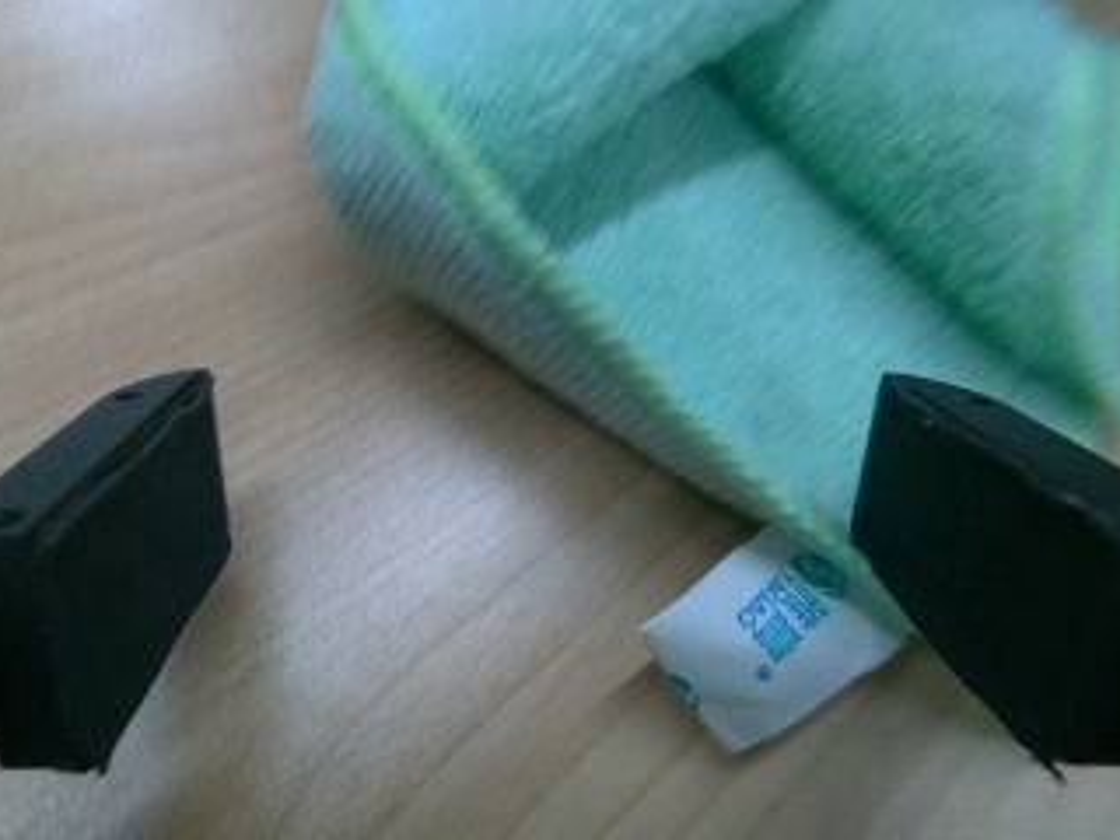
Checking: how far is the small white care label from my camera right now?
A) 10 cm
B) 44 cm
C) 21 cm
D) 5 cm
A
